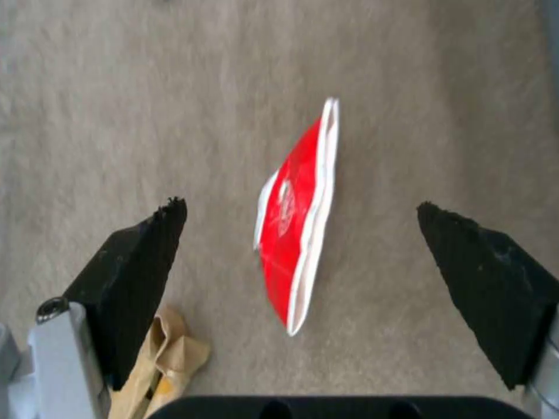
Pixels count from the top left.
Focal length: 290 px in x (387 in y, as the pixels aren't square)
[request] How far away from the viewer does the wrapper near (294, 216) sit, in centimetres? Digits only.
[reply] 28.9
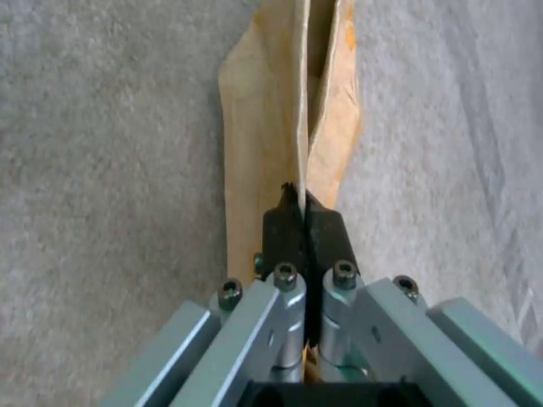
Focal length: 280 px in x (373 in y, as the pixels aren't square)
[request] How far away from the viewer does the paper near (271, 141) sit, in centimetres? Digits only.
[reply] 14.3
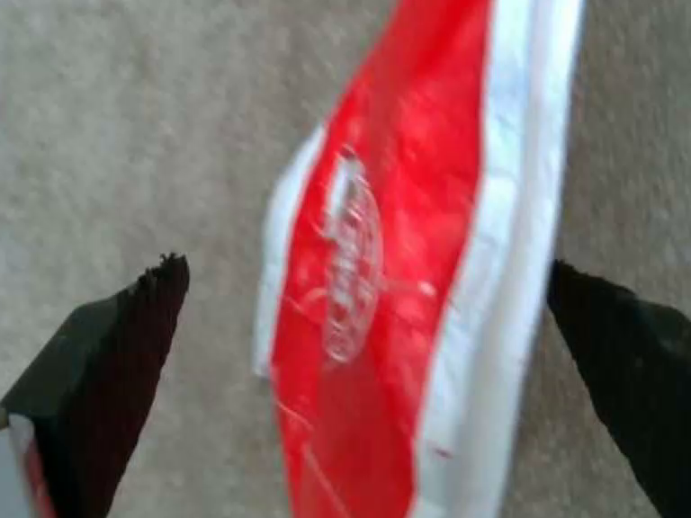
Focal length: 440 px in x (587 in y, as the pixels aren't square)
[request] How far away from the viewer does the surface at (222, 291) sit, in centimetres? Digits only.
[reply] 17.9
